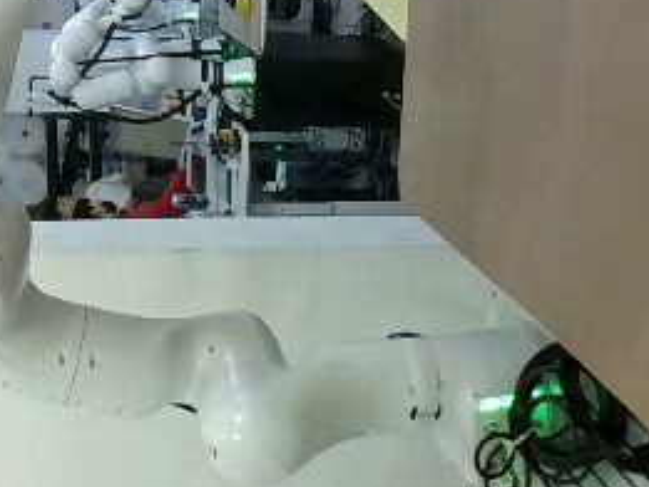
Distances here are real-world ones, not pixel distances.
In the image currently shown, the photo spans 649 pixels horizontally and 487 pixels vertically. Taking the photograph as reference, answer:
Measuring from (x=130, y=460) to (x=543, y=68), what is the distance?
151.8 cm

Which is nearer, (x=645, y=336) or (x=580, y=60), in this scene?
(x=645, y=336)

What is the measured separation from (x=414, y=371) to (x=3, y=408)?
4.018ft

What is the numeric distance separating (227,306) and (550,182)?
4.022 feet

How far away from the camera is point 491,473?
895 mm

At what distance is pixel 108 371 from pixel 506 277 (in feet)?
1.319

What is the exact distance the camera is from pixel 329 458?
2.071 metres

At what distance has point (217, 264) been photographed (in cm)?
183.6

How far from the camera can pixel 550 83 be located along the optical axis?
0.702 metres

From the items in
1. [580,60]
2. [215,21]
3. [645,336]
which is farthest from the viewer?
[215,21]

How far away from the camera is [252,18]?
263.0 cm

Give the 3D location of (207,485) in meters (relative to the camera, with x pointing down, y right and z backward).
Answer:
(0.559, -0.265, -2.017)

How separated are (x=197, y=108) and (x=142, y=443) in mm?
1291

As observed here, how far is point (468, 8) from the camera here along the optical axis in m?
0.847

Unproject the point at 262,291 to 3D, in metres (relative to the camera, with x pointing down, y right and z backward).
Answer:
(0.100, -0.128, -1.871)

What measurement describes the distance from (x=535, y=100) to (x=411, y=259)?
1.210 m

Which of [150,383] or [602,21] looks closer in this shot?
[602,21]

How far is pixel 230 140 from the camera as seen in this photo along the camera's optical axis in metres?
2.812

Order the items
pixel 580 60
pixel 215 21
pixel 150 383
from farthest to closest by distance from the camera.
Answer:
pixel 215 21, pixel 150 383, pixel 580 60

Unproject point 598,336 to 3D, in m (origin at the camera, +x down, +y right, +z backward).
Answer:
(0.067, 0.203, -0.645)

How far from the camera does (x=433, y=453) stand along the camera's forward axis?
7.008 feet

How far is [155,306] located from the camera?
182.7cm
